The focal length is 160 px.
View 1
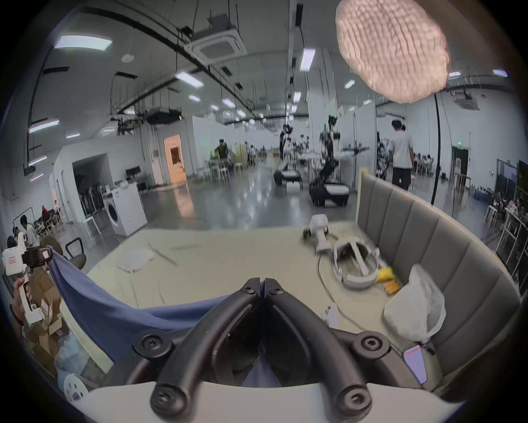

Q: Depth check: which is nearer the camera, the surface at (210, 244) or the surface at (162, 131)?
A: The surface at (210, 244)
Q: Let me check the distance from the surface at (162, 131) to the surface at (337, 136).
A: 7.78 metres
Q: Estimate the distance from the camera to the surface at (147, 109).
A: 4.90 metres
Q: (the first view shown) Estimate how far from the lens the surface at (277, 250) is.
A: 0.87 metres
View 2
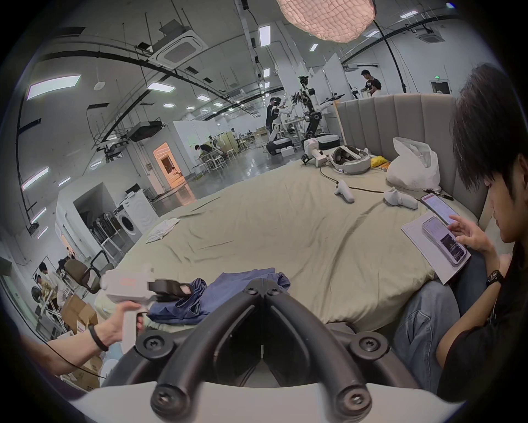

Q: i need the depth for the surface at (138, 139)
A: 5.14 metres
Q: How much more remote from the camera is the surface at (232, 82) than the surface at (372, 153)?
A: 5.11 metres
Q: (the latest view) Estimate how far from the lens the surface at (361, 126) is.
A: 0.76 metres
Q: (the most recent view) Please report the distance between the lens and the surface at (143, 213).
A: 2.38 metres
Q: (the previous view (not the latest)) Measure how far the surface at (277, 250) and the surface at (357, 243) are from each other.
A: 0.44 metres
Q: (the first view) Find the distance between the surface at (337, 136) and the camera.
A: 2.05 metres
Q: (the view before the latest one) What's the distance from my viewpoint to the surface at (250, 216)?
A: 2.52 metres
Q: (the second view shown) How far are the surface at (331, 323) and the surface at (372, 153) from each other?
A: 0.95 metres
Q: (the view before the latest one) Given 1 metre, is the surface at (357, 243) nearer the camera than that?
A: Yes
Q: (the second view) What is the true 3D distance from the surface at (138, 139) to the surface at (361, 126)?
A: 8.27 metres
